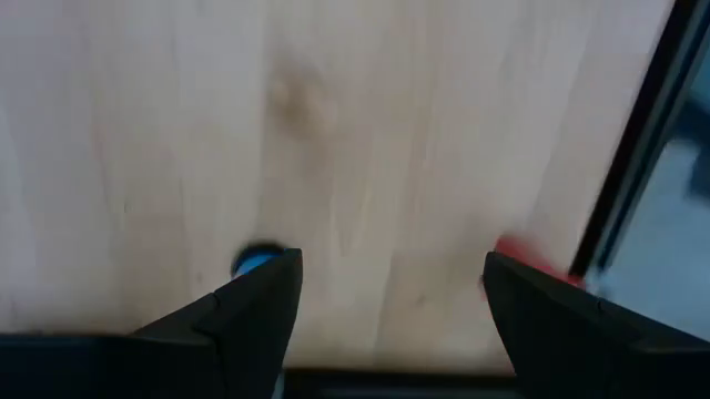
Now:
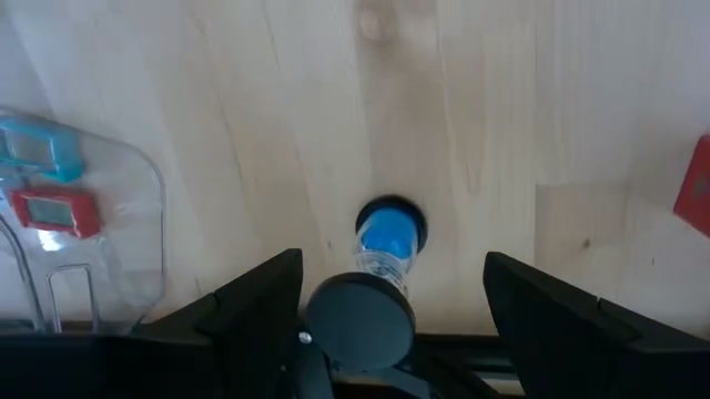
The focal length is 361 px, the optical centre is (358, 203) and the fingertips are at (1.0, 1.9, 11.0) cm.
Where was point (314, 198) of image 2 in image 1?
[192, 234]
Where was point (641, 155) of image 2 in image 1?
[464, 240]
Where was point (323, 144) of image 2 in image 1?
[212, 185]
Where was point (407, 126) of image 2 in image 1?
[297, 187]
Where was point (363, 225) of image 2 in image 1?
[242, 265]
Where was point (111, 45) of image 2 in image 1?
out of view
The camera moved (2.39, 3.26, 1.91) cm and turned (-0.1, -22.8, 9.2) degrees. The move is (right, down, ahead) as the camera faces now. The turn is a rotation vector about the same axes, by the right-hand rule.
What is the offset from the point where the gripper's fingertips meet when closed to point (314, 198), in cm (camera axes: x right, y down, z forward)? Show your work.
Match in image 1: (192, 234)
Lens distortion: small
Without the rotation = (192, 234) rotated by (0.1, 22.8, -9.2) degrees = (352, 243)
Disparity in y = 243 - 198 = 45 px
Pixels from centre = 243 - 203 = 40 px
Depth = (focal length * move down - pixels from centre * move ahead) / disparity = (361 * 3.26 - 40 * 1.91) / 45 = (1176.86 - 76.4) / 45 = 1100.46 / 45 = 24.5 cm
Right of the camera = (x - centre x) * depth / focal length = (314 - 358) * 24.5 / 361 = -3.0 cm
Down from the camera = (y - centre y) * depth / focal length = (198 - 203) * 24.5 / 361 = -0.3 cm
Offset = (right, down, depth) - fingertips = (-3.0, -0.3, 24.5) - (1.0, 1.9, 11.0) = (-4.0, -2.2, 13.5) cm
Between the fingers? no
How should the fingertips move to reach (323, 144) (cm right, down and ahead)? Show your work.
Match in image 1: (212, 185)
Lens distortion: small
Without the rotation = (212, 185) rotated by (0.1, 22.8, -9.2) degrees = (361, 196)
Disparity in y = 196 - 144 = 52 px
Pixels from centre = 196 - 203 = -7 px
Depth = (focal length * move down - pixels from centre * move ahead) / disparity = (361 * 3.26 - (-7) * 1.91) / 52 = (1176.86 - (-13.37)) / 52 = 1190.23 / 52 = 22.9 cm
Right of the camera = (x - centre x) * depth / focal length = (323 - 358) * 22.9 / 361 = -2.2 cm
Down from the camera = (y - centre y) * depth / focal length = (144 - 203) * 22.9 / 361 = -3.7 cm
Offset = (right, down, depth) - fingertips = (-2.2, -3.7, 22.9) - (1.0, 1.9, 11.0) = (-3.2, -5.6, 11.9) cm
Between the fingers? no
